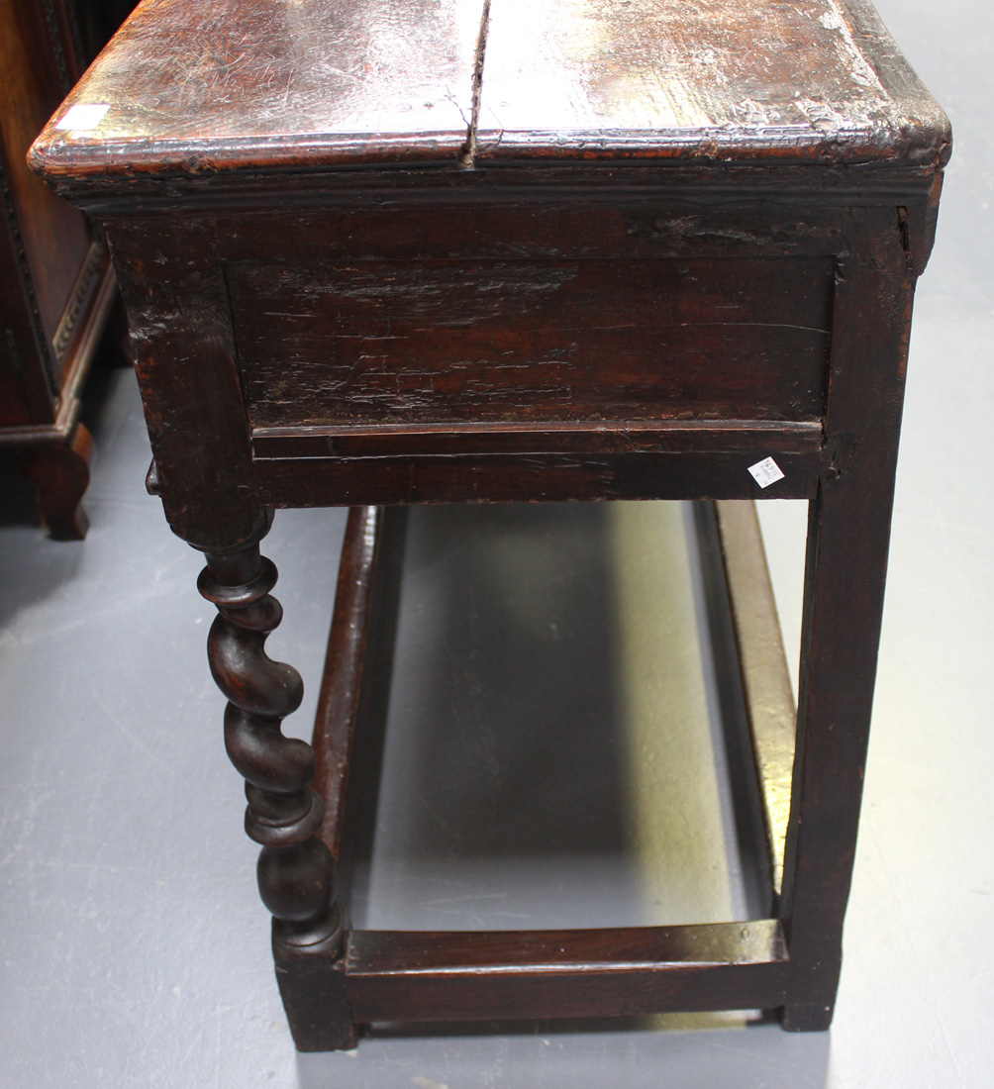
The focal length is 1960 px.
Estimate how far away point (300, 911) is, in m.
1.67
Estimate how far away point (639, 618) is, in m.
2.23
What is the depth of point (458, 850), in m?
1.93
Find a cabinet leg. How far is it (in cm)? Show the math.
Location: (276, 796)
Opposite edges: (233, 552), (325, 1048)
Span in the image = √((325 - 233)² + (1048 - 552)²) = 504 px
Physical span ≈ 42.0 cm
Distance = focal length · physical span / span in the image = 1960 · 42.0 / 504 = 163.3 cm
